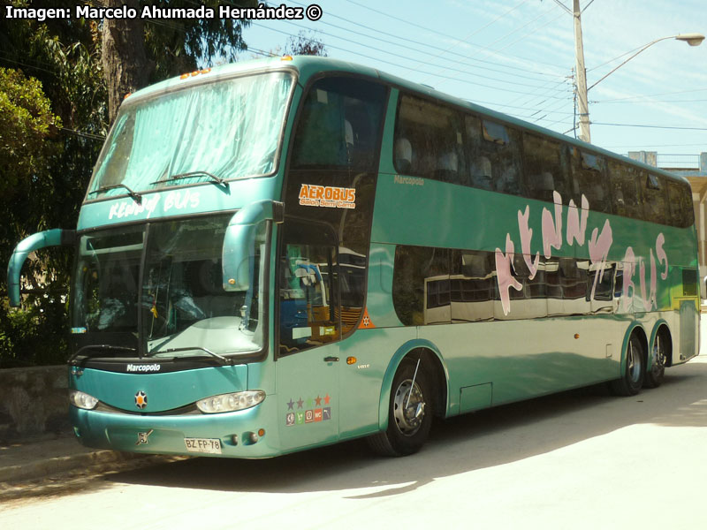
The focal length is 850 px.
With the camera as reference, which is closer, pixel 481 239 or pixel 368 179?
pixel 368 179

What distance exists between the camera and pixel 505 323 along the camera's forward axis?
1146cm

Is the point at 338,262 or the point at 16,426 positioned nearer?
the point at 338,262

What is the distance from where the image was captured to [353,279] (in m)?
8.74

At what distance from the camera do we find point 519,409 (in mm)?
14148

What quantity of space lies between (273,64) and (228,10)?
26.4 feet

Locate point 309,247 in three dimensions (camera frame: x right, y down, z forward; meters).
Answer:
(-0.42, -0.17, 8.22)

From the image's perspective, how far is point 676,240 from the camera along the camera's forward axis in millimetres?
17672

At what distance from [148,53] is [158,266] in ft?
28.2

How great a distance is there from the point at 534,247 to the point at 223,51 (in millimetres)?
7572

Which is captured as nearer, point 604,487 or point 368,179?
point 604,487

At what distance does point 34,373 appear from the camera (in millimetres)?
10836

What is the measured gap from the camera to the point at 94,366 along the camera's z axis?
8398 mm

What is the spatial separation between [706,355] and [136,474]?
63.4 feet

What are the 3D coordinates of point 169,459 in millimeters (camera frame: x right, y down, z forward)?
(-2156, 2280, 9977)

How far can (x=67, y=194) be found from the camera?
531 inches

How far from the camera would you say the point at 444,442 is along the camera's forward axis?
34.6 ft

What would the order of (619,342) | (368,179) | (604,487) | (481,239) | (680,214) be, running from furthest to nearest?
(680,214) → (619,342) → (481,239) → (368,179) → (604,487)

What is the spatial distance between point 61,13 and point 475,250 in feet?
26.8

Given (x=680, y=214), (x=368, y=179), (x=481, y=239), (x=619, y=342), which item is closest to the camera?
(x=368, y=179)

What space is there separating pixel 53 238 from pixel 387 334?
3.67 metres

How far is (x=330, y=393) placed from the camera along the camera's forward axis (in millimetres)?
8320

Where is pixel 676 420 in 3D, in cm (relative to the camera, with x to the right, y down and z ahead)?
(442, 214, 1168)
